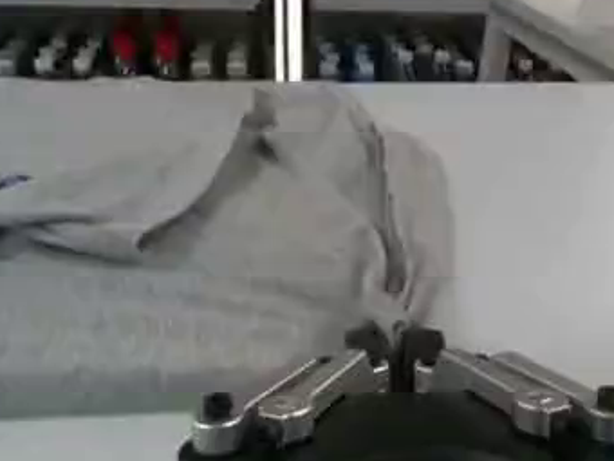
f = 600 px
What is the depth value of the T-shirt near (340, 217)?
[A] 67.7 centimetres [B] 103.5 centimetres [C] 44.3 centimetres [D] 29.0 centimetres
D
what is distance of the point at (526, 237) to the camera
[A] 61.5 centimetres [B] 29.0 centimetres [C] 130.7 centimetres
B
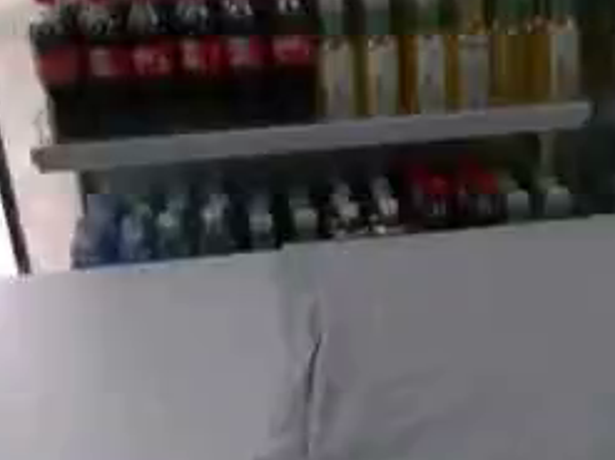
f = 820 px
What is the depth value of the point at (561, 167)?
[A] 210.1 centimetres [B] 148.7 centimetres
B
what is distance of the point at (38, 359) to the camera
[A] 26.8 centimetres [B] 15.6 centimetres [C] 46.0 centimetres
C
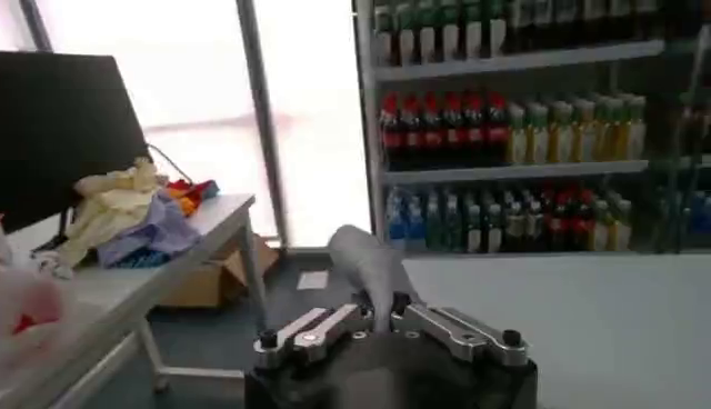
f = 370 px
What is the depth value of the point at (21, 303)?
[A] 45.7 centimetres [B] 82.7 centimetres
A
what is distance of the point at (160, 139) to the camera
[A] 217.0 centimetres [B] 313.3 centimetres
A
